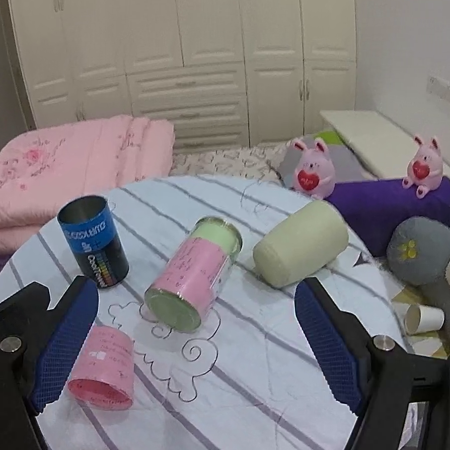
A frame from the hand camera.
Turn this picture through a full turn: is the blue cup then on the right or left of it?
left
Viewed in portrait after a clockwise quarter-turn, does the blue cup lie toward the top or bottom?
top
